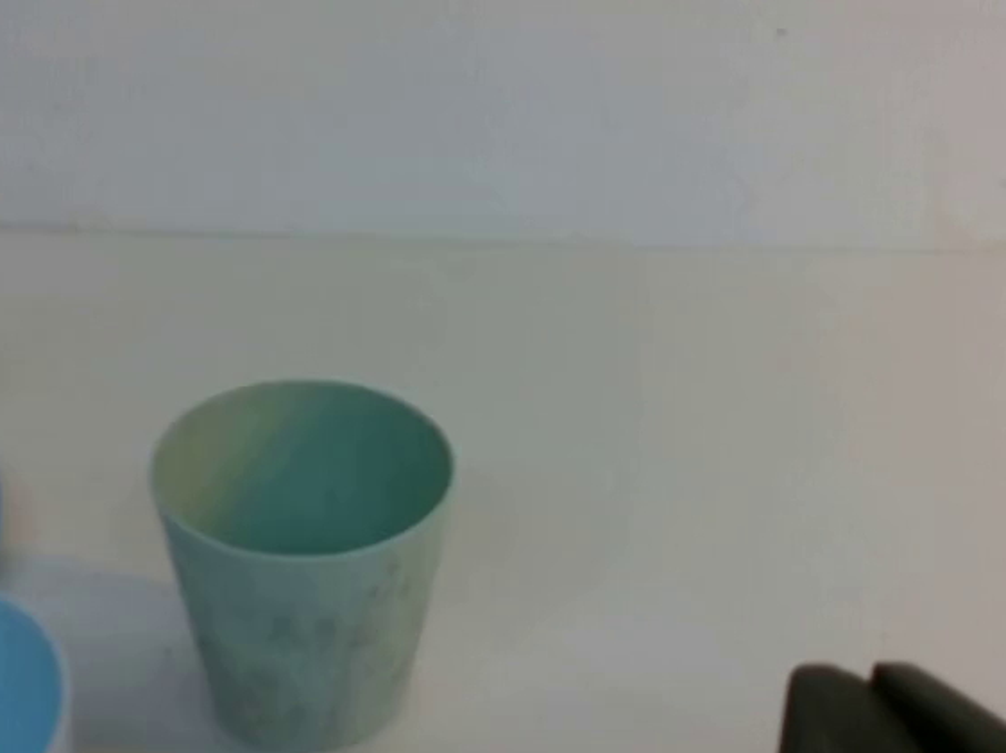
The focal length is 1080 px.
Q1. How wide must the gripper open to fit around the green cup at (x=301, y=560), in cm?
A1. ~6.9 cm

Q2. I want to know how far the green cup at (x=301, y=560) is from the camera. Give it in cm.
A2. ~25.7 cm

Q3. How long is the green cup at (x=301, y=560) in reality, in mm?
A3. ~108 mm

